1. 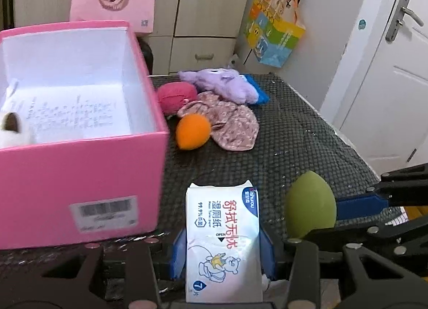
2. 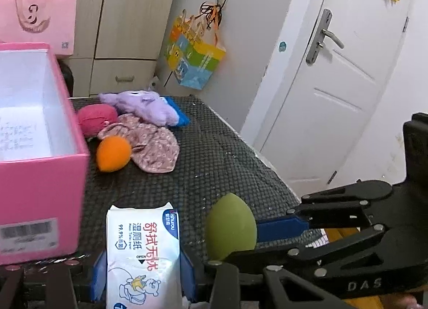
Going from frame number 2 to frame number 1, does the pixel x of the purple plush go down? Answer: no
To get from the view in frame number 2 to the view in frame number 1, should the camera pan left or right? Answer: left
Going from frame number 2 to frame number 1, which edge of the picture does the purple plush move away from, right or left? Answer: left
